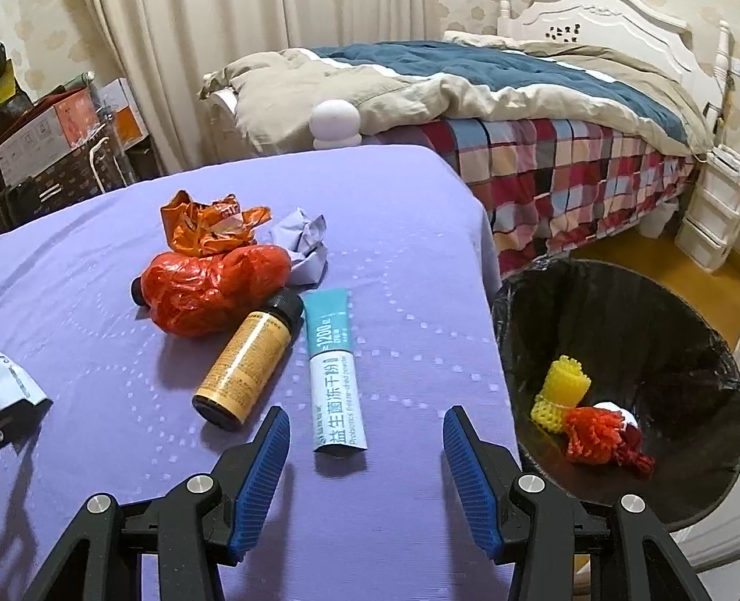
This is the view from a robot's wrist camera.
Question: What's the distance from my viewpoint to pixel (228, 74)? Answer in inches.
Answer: 36.7 in

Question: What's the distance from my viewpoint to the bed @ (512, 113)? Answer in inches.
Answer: 20.6 in

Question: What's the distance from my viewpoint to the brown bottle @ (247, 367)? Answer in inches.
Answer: 5.5 in

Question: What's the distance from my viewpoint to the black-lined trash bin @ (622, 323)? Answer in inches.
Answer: 12.5 in

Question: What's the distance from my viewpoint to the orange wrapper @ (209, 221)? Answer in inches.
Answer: 7.9 in

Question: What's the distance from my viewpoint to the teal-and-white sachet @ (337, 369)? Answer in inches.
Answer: 5.6 in

